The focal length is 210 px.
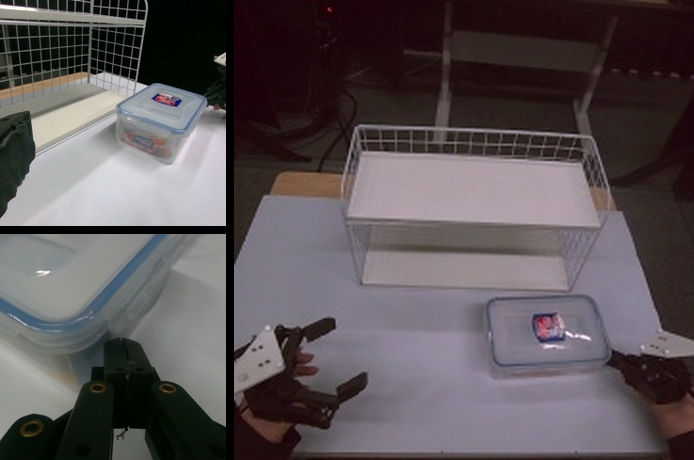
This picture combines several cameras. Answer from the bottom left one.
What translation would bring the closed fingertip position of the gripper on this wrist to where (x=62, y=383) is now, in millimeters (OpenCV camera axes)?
(-29, 13, -3)

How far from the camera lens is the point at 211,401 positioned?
12.5cm

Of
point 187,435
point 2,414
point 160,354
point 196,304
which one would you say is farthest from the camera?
point 196,304

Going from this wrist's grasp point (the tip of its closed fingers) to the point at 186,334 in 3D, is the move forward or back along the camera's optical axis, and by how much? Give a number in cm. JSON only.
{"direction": "forward", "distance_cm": 3.8}

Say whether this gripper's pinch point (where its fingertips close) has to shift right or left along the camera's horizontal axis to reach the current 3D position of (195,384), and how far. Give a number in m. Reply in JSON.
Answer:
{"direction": "right", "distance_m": 0.049}

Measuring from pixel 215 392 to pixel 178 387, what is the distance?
6.9 cm

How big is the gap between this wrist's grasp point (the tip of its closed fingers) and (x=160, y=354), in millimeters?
41

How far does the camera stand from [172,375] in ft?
0.44

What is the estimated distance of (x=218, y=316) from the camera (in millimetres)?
161

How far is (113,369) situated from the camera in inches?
3.08

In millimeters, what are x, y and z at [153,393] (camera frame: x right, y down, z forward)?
(14, 16, 70)

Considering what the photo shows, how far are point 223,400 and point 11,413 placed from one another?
12.6 cm

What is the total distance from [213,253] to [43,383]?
0.20 meters

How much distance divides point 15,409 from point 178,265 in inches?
7.09

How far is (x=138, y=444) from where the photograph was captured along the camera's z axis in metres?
0.10

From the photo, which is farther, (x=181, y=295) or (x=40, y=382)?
(x=181, y=295)

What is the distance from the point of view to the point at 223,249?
0.678 feet

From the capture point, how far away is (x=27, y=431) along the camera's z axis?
0.06 m

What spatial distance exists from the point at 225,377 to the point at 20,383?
0.13 metres

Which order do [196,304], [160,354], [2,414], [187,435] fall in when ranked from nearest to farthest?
[187,435] < [2,414] < [160,354] < [196,304]

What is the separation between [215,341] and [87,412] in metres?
0.12

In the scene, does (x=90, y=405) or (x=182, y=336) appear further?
(x=182, y=336)

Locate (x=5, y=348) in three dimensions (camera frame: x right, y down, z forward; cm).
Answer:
(-7.5, 0.1, 13.7)

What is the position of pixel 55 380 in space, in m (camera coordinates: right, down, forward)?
(-0.033, 0.019, 0.115)

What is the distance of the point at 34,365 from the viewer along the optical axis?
0.13m

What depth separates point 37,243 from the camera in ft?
0.69

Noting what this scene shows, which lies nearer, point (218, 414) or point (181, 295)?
point (218, 414)
